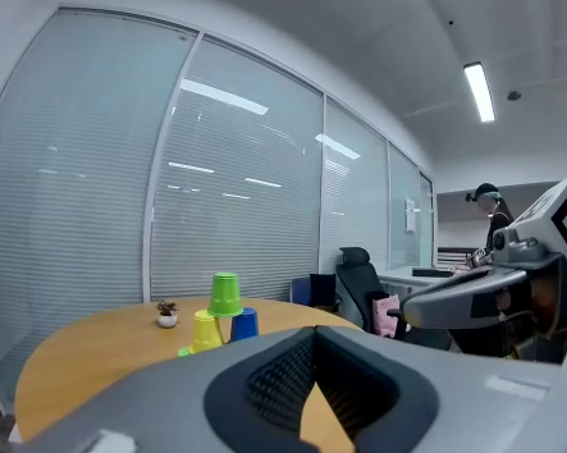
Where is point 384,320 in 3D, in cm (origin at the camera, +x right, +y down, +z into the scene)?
(67.8, 65.3, 112.0)

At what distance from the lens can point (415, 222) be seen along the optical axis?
253.1 cm

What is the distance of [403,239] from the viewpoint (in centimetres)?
225.8

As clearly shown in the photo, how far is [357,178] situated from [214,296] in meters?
1.727

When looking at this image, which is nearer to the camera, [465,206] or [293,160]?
[293,160]

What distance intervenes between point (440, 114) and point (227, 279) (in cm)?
411.6

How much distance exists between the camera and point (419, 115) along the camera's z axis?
2.623 meters

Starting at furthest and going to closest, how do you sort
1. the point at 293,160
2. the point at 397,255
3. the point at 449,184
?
the point at 449,184, the point at 397,255, the point at 293,160

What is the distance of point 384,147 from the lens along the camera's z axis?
6.920 feet

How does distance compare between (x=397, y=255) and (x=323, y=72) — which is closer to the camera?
(x=323, y=72)

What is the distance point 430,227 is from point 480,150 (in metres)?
1.911

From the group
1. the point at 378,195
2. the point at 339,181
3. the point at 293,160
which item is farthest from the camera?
the point at 378,195

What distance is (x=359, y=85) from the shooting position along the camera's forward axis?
1.927 meters

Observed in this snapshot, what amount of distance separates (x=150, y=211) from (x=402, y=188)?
8.945 feet

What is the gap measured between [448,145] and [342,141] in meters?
3.275

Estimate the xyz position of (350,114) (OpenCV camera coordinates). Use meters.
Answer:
(0.647, -1.167, 1.757)

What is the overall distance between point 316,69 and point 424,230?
2962 millimetres

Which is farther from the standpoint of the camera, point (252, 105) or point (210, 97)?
point (252, 105)

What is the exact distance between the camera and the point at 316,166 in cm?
146.0

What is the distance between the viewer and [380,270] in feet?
6.243

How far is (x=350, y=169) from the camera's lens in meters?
1.684

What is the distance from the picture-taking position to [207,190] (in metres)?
1.044

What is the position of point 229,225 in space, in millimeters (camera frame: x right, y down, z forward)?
(-305, -4, 1098)
